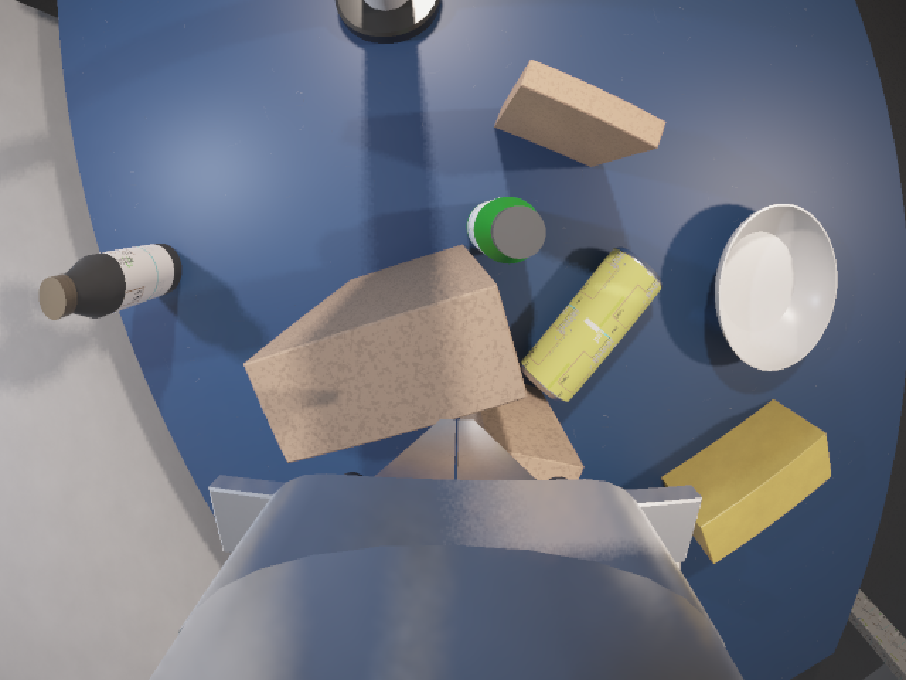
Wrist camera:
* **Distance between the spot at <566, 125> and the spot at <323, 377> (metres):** 0.228
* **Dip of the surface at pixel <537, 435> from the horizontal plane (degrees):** 90
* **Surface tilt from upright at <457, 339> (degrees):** 90
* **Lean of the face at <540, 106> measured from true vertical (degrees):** 0
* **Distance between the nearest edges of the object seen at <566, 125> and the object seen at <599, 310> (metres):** 0.070
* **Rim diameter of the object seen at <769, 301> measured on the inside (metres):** 0.156
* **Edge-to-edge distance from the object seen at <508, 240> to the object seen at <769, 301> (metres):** 0.176
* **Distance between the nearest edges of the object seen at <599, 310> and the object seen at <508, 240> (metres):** 0.066
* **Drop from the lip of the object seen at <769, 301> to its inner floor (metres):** 0.040
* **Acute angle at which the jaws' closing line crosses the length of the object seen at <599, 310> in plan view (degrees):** 53
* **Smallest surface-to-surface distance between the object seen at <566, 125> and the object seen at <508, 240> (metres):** 0.059
